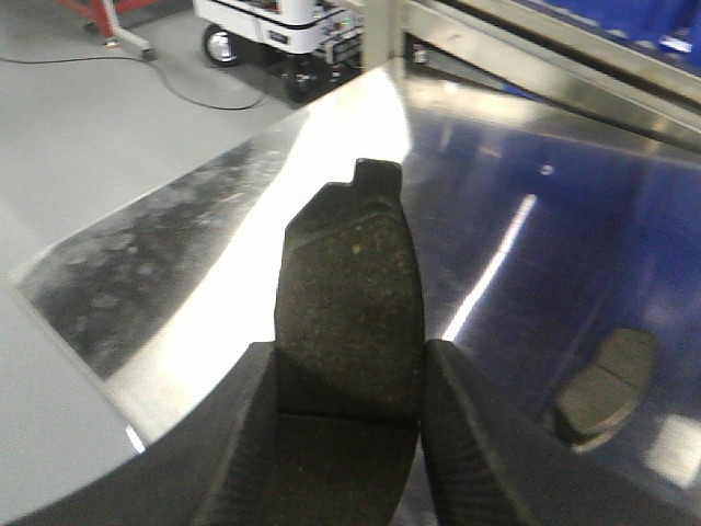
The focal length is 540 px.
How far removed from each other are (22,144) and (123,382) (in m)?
2.134

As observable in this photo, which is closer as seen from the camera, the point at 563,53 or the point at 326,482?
the point at 326,482

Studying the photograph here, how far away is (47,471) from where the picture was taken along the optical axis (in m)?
1.173

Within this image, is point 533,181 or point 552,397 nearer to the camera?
point 552,397

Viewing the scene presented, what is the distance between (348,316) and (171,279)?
1.186 feet

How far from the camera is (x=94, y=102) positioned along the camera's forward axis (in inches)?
92.98

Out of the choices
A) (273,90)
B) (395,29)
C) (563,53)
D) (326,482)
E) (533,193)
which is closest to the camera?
(326,482)

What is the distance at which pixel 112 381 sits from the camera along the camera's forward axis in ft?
1.250

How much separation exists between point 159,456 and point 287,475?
4.9 centimetres

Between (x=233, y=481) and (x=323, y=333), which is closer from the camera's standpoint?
(x=233, y=481)

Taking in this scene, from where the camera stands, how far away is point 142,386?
376mm

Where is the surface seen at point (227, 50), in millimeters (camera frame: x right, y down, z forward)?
(-565, -902, 2512)

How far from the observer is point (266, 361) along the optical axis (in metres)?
0.110

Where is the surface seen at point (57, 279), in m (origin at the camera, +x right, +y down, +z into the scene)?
(-0.243, 0.028, 0.455)

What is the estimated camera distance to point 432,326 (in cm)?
40.6

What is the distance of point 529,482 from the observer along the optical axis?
0.066m

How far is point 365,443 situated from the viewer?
4.73 inches

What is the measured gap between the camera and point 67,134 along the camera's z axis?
7.139 ft

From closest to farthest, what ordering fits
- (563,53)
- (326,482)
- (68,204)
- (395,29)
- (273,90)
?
(326,482)
(563,53)
(395,29)
(68,204)
(273,90)

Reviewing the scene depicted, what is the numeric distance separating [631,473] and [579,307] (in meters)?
0.126

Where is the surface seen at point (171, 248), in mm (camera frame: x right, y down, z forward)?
(-156, 1, 476)

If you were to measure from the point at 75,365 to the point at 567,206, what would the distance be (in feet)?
1.412

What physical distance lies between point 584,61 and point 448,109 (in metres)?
0.168
